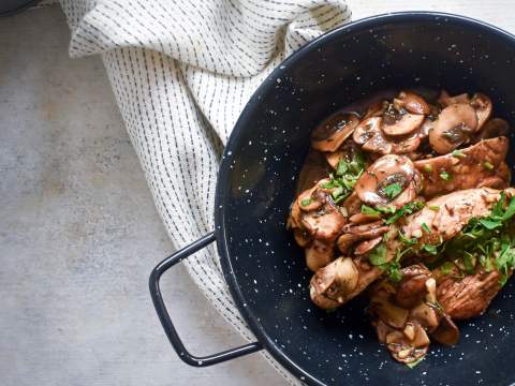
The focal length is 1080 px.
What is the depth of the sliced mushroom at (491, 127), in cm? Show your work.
Opposite edges: (477, 134), (509, 128)
Physical size ≈ 2.0 cm
Apparent size = √((509 − 477)² + (134 − 128)²) = 33 px
Distance = focal length × physical size ÷ apparent size = 1080 × 2.0 ÷ 33 = 65.5 cm
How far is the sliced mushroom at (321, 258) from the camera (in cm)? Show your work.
Opposite edges: (315, 240), (315, 272)
Physical size ≈ 1.9 cm
Apparent size = 272 − 240 = 32 px
Distance = focal length × physical size ÷ apparent size = 1080 × 1.9 ÷ 32 = 64.1 cm
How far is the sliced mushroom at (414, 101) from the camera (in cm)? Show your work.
Opposite edges: (397, 95), (430, 112)
Physical size ≈ 2.3 cm
Apparent size = √((430 − 397)² + (112 − 95)²) = 37 px
Distance = focal length × physical size ÷ apparent size = 1080 × 2.3 ÷ 37 = 67.1 cm
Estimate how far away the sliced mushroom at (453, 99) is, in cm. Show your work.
Opposite edges: (438, 98), (469, 101)
Physical size ≈ 2.0 cm
Apparent size = √((469 − 438)² + (101 − 98)²) = 31 px
Distance = focal length × physical size ÷ apparent size = 1080 × 2.0 ÷ 31 = 69.7 cm
